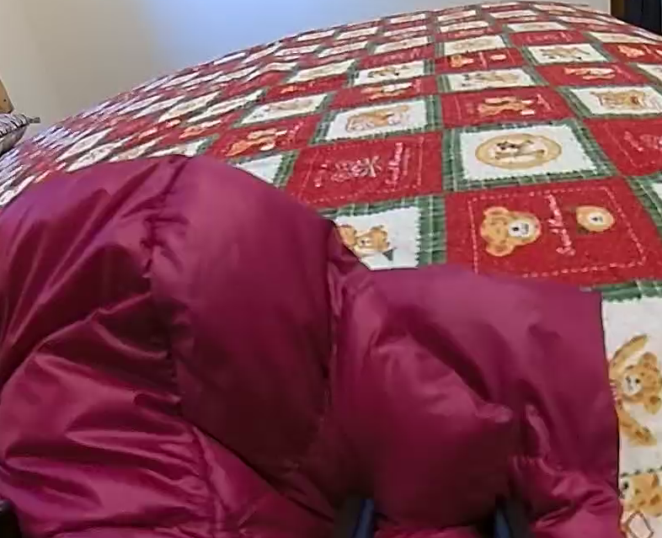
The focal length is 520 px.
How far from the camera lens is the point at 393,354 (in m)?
0.105

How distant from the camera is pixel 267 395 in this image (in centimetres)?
10.7

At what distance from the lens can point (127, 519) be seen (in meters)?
0.094

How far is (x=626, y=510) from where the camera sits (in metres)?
0.101

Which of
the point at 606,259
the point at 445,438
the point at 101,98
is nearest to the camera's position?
the point at 445,438

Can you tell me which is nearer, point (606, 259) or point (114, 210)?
point (114, 210)

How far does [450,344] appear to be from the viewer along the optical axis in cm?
10.8

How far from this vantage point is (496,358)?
10.6cm

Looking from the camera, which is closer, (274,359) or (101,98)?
(274,359)

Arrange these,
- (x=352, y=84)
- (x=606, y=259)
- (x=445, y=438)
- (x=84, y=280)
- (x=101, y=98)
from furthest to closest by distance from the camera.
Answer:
(x=101, y=98) > (x=352, y=84) > (x=606, y=259) > (x=84, y=280) > (x=445, y=438)

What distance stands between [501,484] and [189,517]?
6.6 centimetres

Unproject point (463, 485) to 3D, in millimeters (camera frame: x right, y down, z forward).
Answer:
(26, 42, 93)

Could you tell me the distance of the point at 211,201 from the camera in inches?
4.78

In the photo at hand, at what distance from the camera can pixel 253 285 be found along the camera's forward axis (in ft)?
0.367

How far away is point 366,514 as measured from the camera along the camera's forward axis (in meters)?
0.096

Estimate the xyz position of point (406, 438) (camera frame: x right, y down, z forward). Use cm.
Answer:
(1.5, 3.3, 9.7)

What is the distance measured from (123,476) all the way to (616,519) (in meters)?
0.110

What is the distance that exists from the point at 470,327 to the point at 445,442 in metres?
0.028

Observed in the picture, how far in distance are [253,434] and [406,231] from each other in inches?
6.09

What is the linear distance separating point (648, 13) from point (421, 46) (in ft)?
11.963

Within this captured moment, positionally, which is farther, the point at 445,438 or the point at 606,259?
the point at 606,259

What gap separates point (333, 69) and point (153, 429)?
0.616m

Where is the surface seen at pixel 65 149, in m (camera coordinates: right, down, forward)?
(-0.455, -0.224, 0.788)
